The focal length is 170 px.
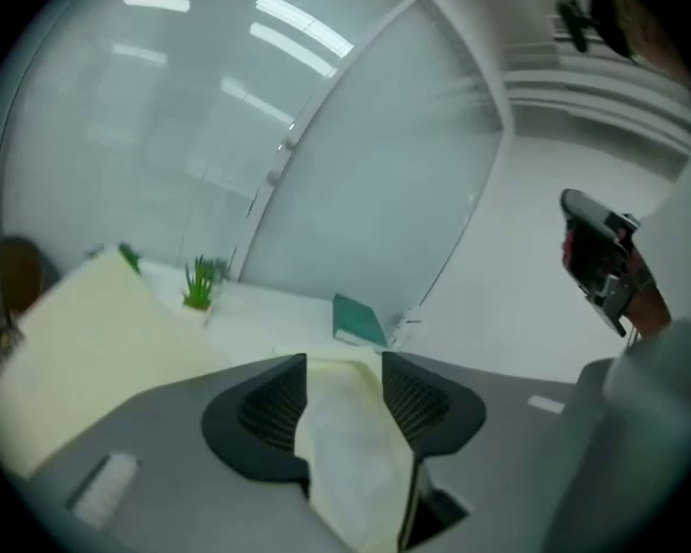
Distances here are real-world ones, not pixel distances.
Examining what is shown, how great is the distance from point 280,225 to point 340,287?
1.166ft

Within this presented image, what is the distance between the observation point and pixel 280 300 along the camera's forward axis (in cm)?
50.4

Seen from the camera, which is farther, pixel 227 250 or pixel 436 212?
pixel 436 212

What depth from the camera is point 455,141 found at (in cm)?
63.9

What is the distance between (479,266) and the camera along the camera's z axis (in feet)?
3.165

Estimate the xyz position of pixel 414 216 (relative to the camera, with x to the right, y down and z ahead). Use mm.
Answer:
(316, -273, 736)

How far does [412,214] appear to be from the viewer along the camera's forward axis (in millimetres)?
724

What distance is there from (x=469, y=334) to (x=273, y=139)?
1394 millimetres

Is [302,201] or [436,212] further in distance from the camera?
[436,212]

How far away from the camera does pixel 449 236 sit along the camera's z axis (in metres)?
0.961

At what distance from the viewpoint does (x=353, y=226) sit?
2.010 ft

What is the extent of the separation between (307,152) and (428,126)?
0.545m

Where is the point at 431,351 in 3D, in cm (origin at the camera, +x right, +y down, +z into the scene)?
(60.9, 54.1, 111.8)

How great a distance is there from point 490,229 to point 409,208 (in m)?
0.717

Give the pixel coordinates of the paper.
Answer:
(348, 452)

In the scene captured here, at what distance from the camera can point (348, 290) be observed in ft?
2.503

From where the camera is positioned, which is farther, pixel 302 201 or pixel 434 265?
pixel 434 265

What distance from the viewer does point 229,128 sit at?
0.296 m
